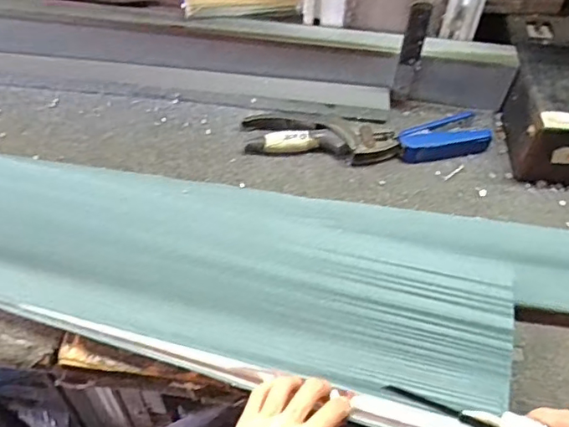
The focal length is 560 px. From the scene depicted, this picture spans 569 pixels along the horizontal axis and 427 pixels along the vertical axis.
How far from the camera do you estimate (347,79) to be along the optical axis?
2.292 ft

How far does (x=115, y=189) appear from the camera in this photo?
0.553m

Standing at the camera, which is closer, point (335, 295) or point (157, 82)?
point (335, 295)

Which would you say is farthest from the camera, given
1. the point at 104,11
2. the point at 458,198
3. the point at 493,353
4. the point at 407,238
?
the point at 104,11

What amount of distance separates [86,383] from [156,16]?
0.439 m

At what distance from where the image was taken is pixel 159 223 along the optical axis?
525mm

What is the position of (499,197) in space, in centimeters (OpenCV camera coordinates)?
(24.2, -1.8, 62.5)

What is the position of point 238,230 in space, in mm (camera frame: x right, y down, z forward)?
(-43, 16, 520)

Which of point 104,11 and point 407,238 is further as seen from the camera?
point 104,11

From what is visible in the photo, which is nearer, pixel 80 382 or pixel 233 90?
pixel 80 382

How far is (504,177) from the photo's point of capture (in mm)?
643

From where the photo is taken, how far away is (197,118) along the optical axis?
0.675m

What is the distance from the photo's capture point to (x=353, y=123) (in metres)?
0.658

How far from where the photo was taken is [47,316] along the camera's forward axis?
0.484 metres

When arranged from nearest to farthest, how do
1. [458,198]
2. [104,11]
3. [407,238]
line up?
1. [407,238]
2. [458,198]
3. [104,11]

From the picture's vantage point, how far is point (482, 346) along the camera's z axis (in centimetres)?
46.8

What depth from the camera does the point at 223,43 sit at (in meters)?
0.696

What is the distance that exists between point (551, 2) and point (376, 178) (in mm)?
349

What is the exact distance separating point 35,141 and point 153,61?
0.572ft

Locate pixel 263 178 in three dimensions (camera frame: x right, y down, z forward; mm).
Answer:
(-24, -39, 623)

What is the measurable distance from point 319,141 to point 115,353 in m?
0.319

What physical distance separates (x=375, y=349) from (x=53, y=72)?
53.2 cm

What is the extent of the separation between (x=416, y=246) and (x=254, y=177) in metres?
0.198
